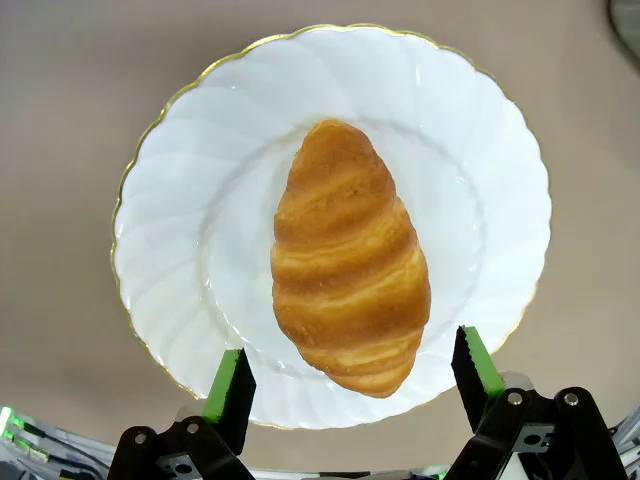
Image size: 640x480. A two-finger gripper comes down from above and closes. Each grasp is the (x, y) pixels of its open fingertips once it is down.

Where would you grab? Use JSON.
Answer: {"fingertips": [[247, 291], [438, 280]]}

